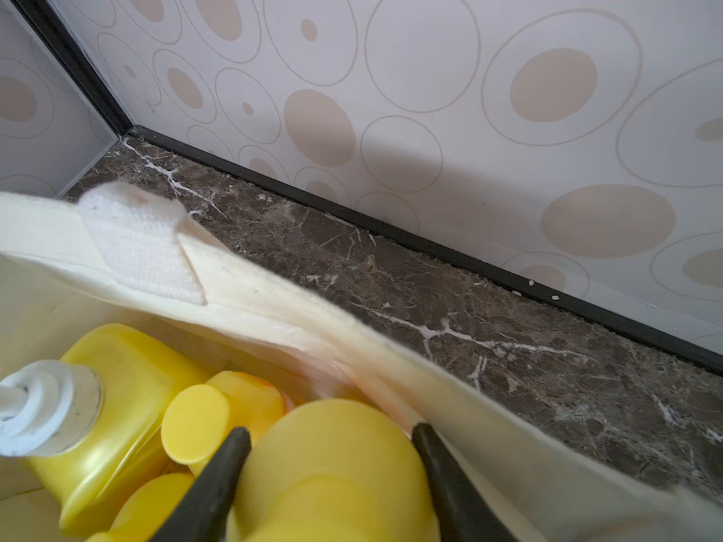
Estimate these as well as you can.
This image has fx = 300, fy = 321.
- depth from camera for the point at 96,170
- That's 47.5 cm.
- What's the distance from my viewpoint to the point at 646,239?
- Roughly 33.7 cm from the viewpoint.
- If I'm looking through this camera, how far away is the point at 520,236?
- It's 40.0 cm away.
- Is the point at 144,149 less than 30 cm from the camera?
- no
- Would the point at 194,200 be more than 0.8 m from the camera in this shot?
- no
